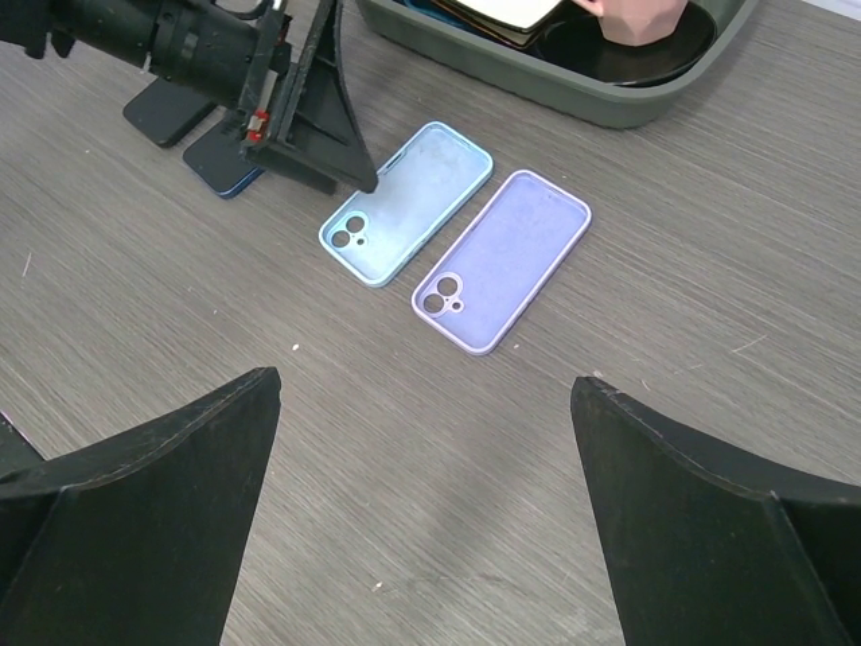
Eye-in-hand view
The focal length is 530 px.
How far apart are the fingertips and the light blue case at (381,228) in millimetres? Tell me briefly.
Measured from the fingertips, the light blue case at (381,228) is 309 mm away.
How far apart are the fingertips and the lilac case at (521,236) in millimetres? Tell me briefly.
Measured from the fingertips, the lilac case at (521,236) is 294 mm away.
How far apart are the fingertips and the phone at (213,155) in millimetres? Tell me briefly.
Measured from the fingertips, the phone at (213,155) is 420 mm away.
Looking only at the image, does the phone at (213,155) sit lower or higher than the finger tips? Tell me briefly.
The phone at (213,155) is higher in the image.
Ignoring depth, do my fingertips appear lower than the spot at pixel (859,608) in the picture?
No.
